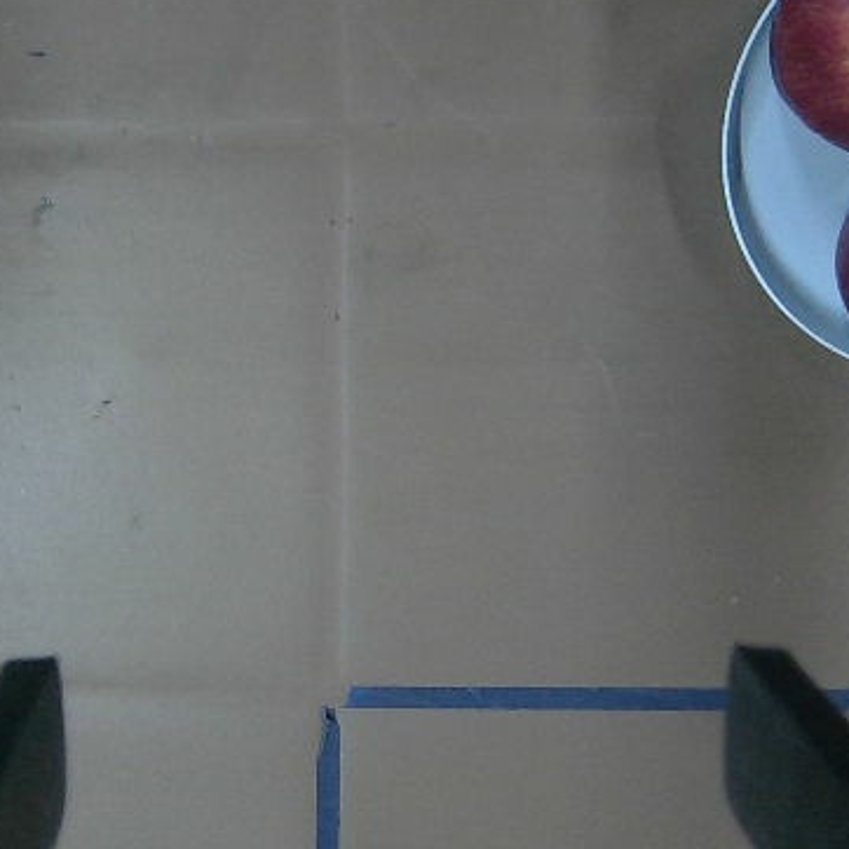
Where in the image do you see the plate, and how far from the camera (in cm)? Format: JSON

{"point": [772, 216], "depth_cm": 41.1}

